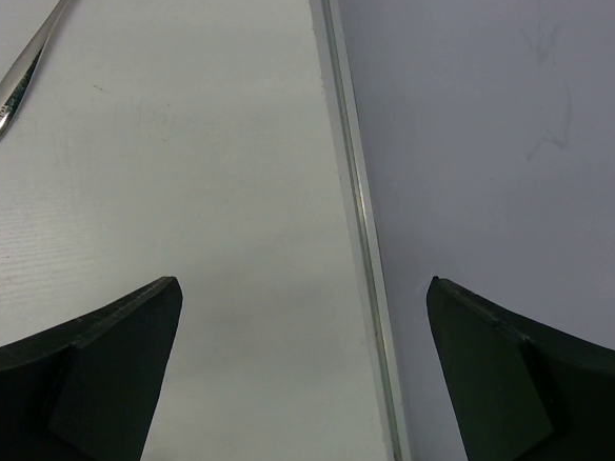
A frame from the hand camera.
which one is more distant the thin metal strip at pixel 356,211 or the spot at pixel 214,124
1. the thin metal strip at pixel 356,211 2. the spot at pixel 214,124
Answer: 1. the thin metal strip at pixel 356,211
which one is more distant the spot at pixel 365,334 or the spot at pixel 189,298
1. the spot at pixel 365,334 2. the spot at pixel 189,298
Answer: 1. the spot at pixel 365,334
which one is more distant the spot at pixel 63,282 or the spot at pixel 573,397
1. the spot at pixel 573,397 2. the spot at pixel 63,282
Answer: 2. the spot at pixel 63,282
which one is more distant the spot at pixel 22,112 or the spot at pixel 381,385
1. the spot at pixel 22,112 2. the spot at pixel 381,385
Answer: 2. the spot at pixel 381,385
